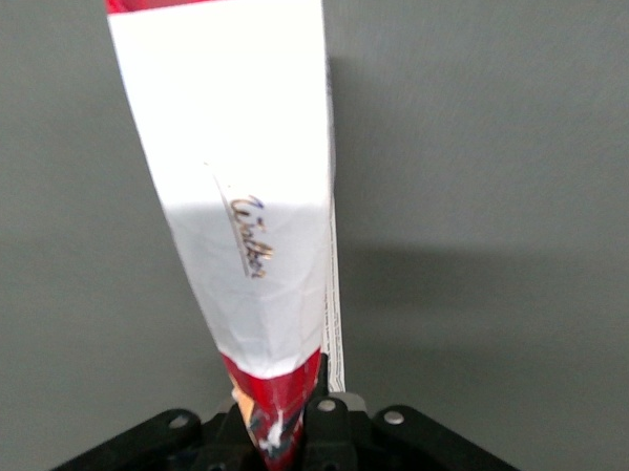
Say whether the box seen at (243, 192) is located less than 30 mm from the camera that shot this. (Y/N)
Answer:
N.
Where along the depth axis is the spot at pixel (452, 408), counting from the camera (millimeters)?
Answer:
230 mm.
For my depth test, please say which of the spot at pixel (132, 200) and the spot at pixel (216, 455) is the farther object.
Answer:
The spot at pixel (132, 200).
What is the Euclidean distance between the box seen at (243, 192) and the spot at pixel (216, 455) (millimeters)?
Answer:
58 mm.
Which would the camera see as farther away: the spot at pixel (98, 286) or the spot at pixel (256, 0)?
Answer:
The spot at pixel (98, 286).
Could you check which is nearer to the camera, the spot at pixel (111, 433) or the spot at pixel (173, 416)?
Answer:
The spot at pixel (173, 416).
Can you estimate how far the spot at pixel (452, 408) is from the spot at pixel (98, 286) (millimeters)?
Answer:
209 mm.
